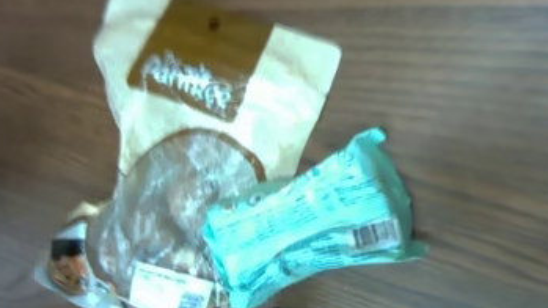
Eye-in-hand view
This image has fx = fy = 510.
Compute the depth of the pouch near (211, 77) in camera coordinates. Answer in millimetres.
About 307 mm.
what is distance between the spot at (473, 14) and the pouch near (211, 77)
Answer in millimetres.
About 150 mm.
In this picture, how far from the camera is the spot at (182, 145), in millimetres?
About 318 mm.
Give me the range from the camera to the spot at (343, 282). Answer in millimetres.
About 312 mm.
What's the depth to the spot at (473, 14), in millimetres?
About 267 mm.
